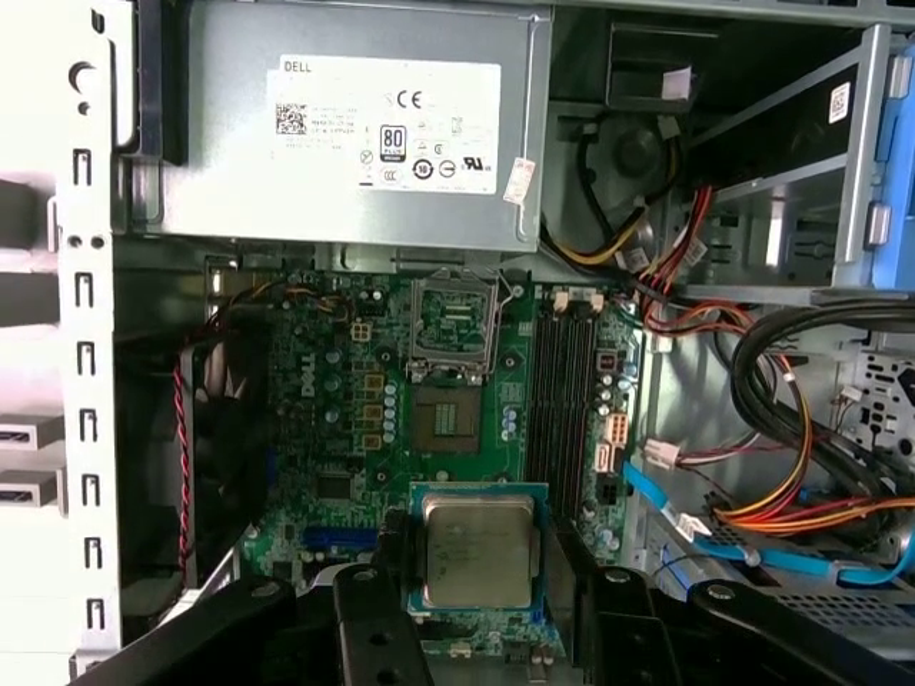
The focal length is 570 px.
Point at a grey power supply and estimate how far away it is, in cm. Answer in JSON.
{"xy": [359, 120], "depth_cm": 19.0}
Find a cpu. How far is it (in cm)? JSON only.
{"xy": [479, 549], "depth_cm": 15.6}
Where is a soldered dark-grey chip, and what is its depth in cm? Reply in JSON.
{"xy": [333, 488], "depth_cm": 35.1}
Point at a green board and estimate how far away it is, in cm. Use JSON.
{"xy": [322, 415], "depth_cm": 34.6}
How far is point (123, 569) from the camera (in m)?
0.20
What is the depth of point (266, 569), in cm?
35.7
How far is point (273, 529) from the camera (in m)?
0.35
